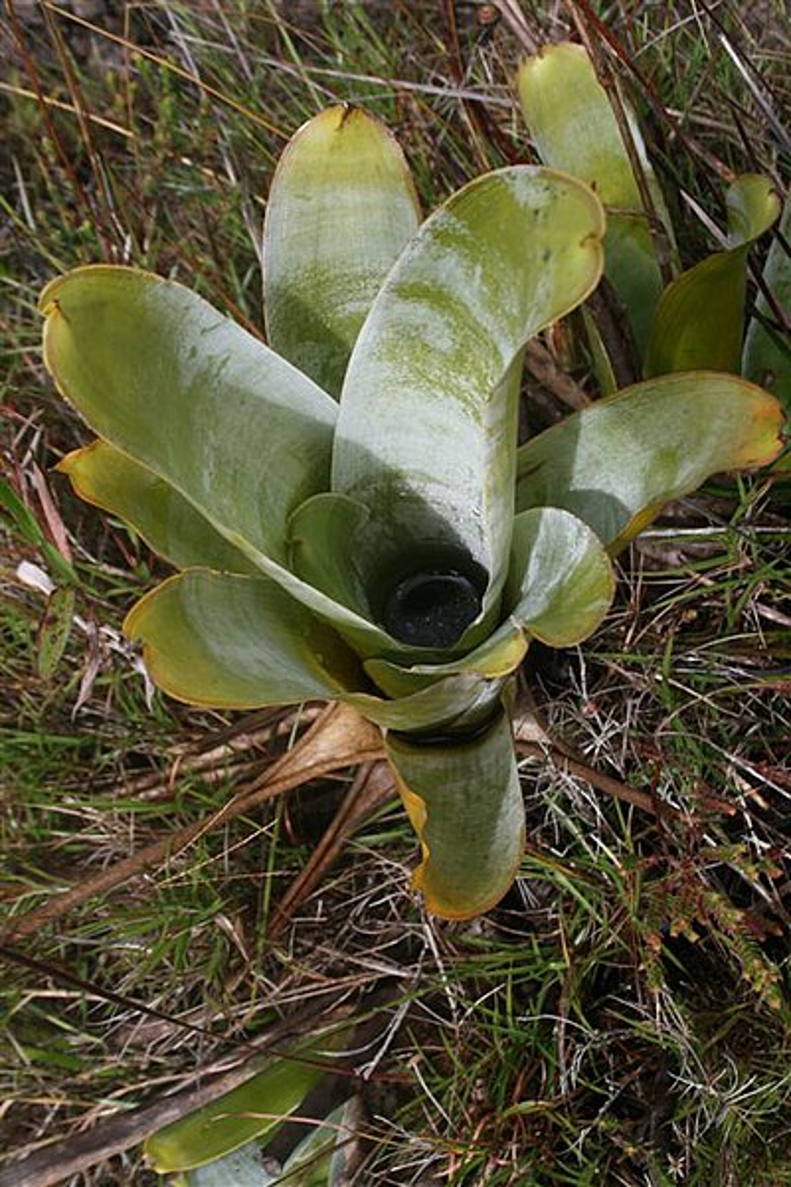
In the comparison between the rosette of leaves at (380,469) and the surface at (546,677), the closer to the camera is the rosette of leaves at (380,469).
The drooping leaf at (459,361) appears at a camera distance of 1.1 meters.
Looking through the camera, the surface at (113,914) is about 1.4 meters away.
